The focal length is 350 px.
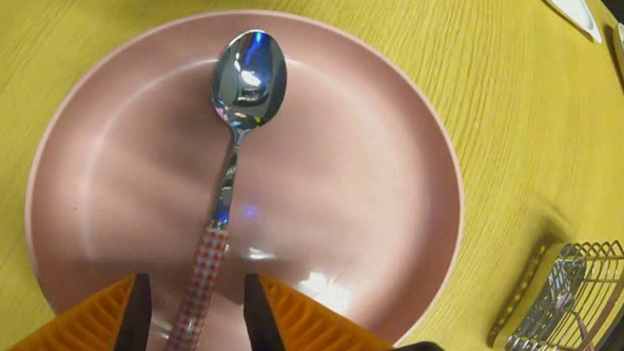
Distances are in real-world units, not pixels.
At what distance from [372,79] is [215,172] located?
97 mm

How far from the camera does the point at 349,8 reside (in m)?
0.194

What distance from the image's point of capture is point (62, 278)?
0.379 ft

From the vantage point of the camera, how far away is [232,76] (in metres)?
0.147

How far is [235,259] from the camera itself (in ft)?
0.495

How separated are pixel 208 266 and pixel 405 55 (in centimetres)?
17.4

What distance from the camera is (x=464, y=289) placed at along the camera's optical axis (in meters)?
0.185

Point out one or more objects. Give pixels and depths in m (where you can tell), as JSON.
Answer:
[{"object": "spoon", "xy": [234, 157], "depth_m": 0.154}, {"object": "pink plate", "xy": [105, 177], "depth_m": 0.138}, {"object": "holder", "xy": [570, 299]}]

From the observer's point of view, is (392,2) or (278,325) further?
(392,2)

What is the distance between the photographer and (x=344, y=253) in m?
0.165

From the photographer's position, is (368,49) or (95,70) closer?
(95,70)

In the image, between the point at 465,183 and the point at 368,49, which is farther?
the point at 465,183

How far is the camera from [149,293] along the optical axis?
0.402ft

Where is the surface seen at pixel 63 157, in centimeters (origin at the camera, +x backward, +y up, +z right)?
(-12.4, 0.8, -10.9)

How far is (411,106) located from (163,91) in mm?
125

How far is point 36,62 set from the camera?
139 millimetres

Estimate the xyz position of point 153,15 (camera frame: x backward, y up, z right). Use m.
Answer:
(-0.162, 0.106, -0.085)

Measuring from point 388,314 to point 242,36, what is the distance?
0.172 meters
